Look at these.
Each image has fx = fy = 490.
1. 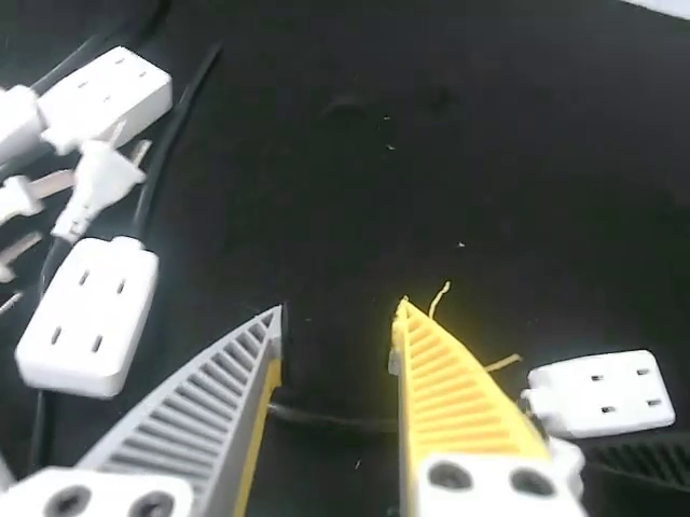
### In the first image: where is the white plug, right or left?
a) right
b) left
b) left

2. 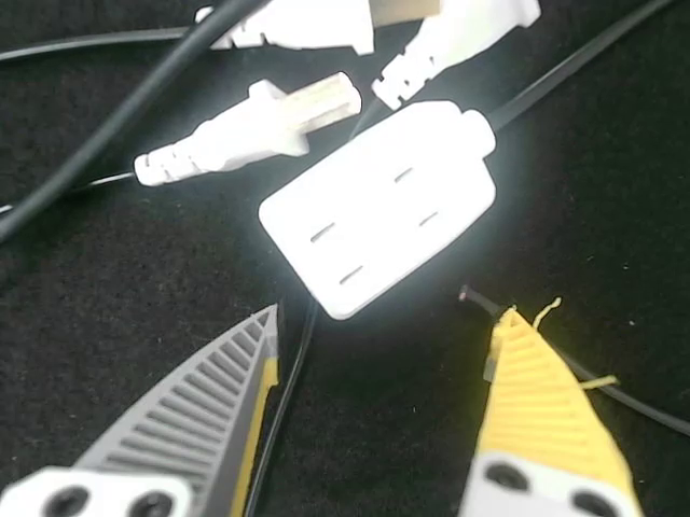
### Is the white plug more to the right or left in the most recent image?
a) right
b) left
a) right

